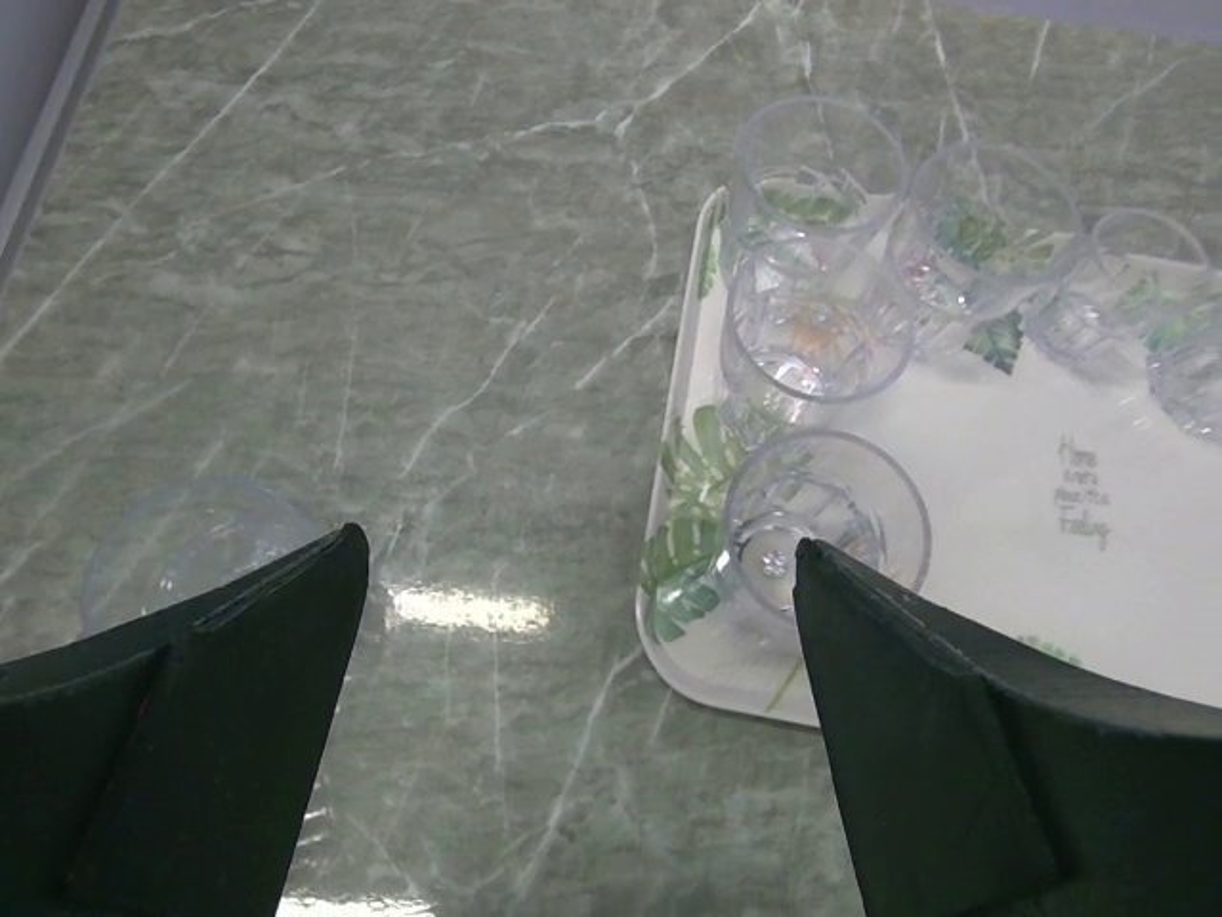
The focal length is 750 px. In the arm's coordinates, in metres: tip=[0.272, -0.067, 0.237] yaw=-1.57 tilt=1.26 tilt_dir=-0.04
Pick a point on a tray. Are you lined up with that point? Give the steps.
Tray: pixel (1075, 505)
Where the gripper would land if it went straight down: (537, 671)
Offset right in the picture ≈ 0.287 m
Offset up in the picture ≈ 0.092 m
Picture right, in the arm's axes = (cos(yaw), sin(yaw)) = (cos(-1.57), sin(-1.57)) = (0.001, -1.000)
Picture up, in the arm's axes = (-sin(yaw), cos(yaw)) = (1.000, 0.001)
Move = offset right * picture right + offset up * picture up = 0.287 * (0.001, -1.000) + 0.092 * (1.000, 0.001) = (0.092, -0.287) m
Target = tip + move = (0.272, -0.067) + (0.092, -0.287) = (0.364, -0.354) m
Length of the move = sqrt(0.092^2 + (-0.287)^2) = 0.301 m
Lined up (within 0.02 m)? 0.301 >= 0.02, so no
